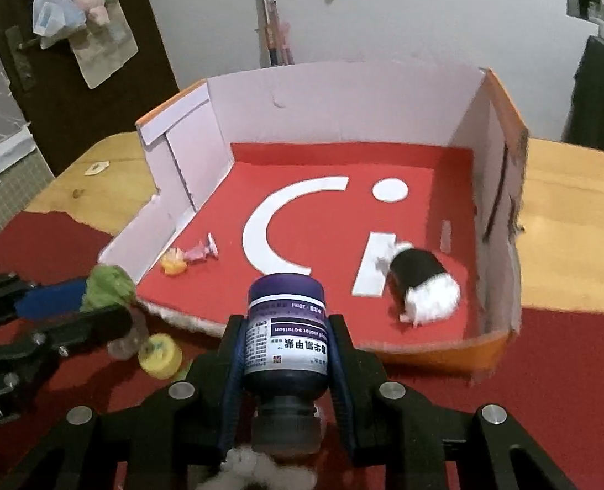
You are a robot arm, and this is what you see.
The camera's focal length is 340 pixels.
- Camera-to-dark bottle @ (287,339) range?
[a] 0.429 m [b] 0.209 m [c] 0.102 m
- c
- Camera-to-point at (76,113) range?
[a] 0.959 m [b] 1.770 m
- a
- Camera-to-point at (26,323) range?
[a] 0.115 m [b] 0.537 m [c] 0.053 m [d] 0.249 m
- d
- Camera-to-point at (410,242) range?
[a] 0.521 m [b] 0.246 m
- b
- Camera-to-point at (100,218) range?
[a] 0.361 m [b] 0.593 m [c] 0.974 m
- a
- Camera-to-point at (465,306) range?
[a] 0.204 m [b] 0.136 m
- a
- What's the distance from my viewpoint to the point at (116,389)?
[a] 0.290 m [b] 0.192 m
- b
